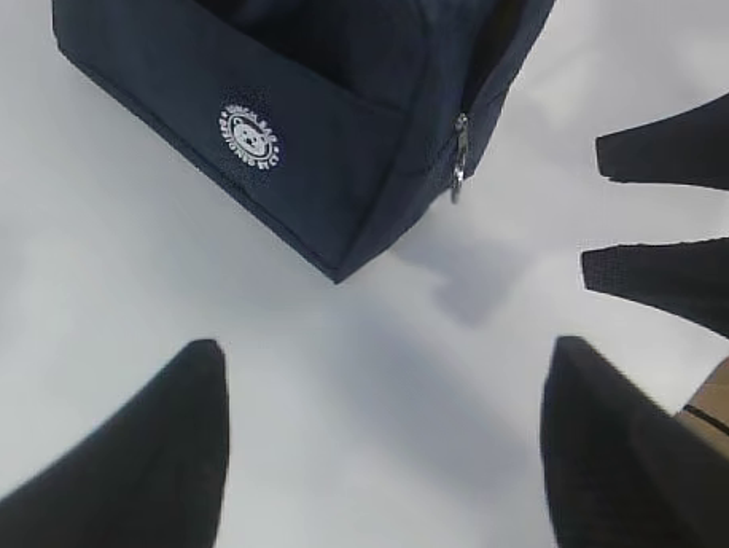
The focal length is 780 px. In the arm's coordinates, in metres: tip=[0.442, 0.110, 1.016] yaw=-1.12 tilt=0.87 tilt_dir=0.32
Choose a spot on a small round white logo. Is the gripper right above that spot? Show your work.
Small round white logo: pixel (247, 134)
Where the gripper would land: (288, 538)
Gap right in the image ~ -0.033 m
Gap up in the image ~ 0.161 m
Image right, in the arm's axes = (cos(yaw), sin(yaw)) = (cos(-1.12), sin(-1.12)) = (0.436, -0.900)
Image up, in the arm's axes = (-sin(yaw), cos(yaw)) = (0.900, 0.436)
Move = gap right * image right + gap up * image up = -0.033 * (0.436, -0.900) + 0.161 * (0.900, 0.436) = (0.131, 0.100) m
Goal = tip + move = (0.442, 0.110) + (0.131, 0.100) = (0.573, 0.210) m
Length of the move = sqrt(0.131**2 + 0.100**2) = 0.165 m
Lined up (within 0.02 m)? 0.165 >= 0.02, so no
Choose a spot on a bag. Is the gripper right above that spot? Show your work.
Bag: pixel (317, 5)
Where the gripper would land: (288, 538)
Gap right in the image ~ -0.009 m (measured in the arm's xy plane; from this camera angle, the point appears right of the landing spot)
Gap up in the image ~ 0.165 m
Image right, in the arm's axes = (cos(yaw), sin(yaw)) = (cos(-1.12), sin(-1.12)) = (0.436, -0.900)
Image up, in the arm's axes = (-sin(yaw), cos(yaw)) = (0.900, 0.436)
Move = gap right * image right + gap up * image up = -0.009 * (0.436, -0.900) + 0.165 * (0.900, 0.436) = (0.145, 0.080) m
Goal = tip + move = (0.442, 0.110) + (0.145, 0.080) = (0.587, 0.190) m
Length of the move = sqrt(0.145**2 + 0.080**2) = 0.166 m
Lined up (within 0.02 m)? 0.166 >= 0.02, so no
